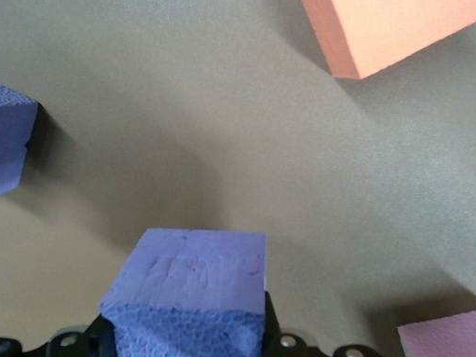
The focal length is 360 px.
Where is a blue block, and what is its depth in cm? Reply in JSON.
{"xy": [184, 301], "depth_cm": 12.7}
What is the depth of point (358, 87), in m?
0.193
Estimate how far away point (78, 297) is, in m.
0.257
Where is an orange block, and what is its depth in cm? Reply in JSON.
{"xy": [376, 9], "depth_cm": 13.1}
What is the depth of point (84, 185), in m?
0.230
